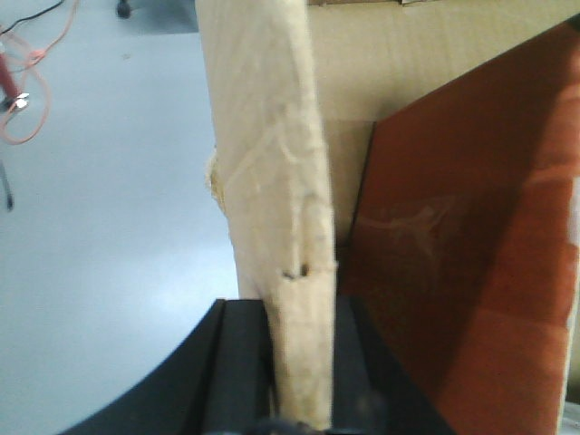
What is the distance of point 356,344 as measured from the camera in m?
0.09

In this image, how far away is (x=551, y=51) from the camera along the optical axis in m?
0.20

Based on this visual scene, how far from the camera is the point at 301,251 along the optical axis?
9.1 cm

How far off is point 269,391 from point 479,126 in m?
0.20

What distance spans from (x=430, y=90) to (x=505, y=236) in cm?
14.2

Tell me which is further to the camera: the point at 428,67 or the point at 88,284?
the point at 88,284

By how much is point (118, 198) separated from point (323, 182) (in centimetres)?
105.0

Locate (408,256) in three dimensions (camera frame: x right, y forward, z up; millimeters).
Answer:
(77, 267, -36)

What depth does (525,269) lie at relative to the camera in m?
0.19

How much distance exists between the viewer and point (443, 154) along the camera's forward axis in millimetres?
264

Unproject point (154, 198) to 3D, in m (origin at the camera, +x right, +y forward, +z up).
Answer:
(-0.298, 1.075, -0.002)

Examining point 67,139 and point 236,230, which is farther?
point 67,139

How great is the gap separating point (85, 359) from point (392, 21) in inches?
38.53

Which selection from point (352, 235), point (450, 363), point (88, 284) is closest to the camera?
point (450, 363)

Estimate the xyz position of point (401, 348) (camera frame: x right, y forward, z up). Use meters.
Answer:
(0.074, 0.270, -0.091)

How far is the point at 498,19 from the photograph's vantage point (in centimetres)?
33.3

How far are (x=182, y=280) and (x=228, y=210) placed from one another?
0.91 m

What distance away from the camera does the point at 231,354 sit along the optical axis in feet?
0.30

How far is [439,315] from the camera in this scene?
239 mm

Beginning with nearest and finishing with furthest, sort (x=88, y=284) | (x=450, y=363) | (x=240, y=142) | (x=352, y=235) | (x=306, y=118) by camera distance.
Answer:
(x=306, y=118) < (x=240, y=142) < (x=450, y=363) < (x=352, y=235) < (x=88, y=284)

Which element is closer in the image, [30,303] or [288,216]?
[288,216]

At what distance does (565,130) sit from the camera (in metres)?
0.19

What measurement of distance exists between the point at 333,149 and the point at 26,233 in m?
1.05
